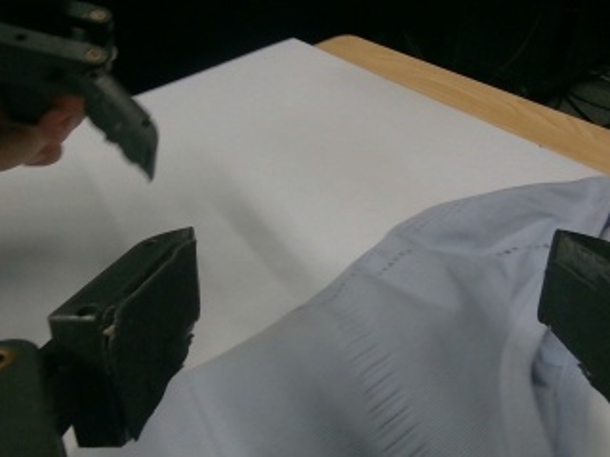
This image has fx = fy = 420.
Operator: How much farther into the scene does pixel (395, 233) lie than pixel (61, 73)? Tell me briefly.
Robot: 0.077 m, approximately.
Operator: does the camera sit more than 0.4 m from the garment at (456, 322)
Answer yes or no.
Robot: No.
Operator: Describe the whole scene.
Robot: A pale blue-grey piece of fabric lies rumpled on a white surface with a light wooden edge, and the background behind it is dark. Dark gripper jaws show at the lower left and right edges. At the upper left, fingertips can be seen beside another dark mechanical part.
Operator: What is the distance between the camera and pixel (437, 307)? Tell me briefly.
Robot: 0.188 m.
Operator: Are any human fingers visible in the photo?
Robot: Yes, at the upper left.
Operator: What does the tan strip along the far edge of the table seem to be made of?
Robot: It seems to be made of wood, or something with a wood-like finish.
